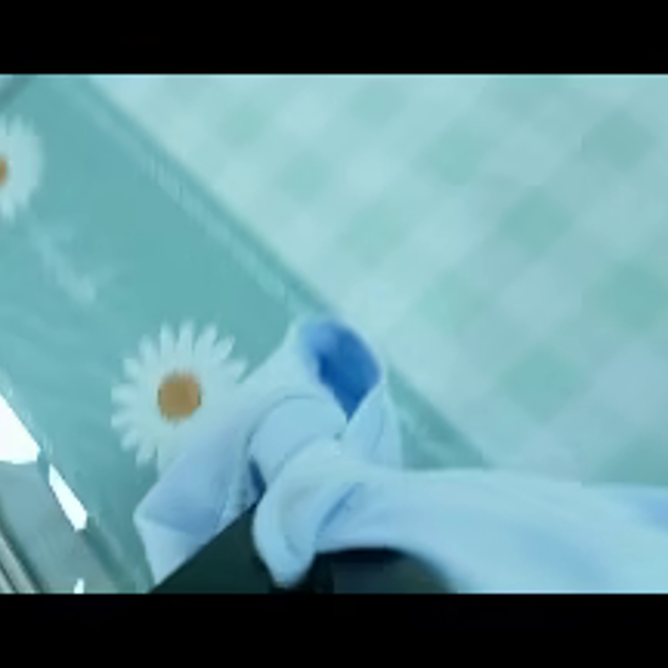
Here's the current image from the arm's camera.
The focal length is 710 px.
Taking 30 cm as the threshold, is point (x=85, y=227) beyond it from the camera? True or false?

true

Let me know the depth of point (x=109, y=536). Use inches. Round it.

~20 in

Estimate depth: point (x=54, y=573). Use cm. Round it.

~52 cm

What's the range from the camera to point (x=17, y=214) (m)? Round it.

~0.63 m

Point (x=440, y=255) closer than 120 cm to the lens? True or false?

true

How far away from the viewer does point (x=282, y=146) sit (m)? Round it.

~0.55 m

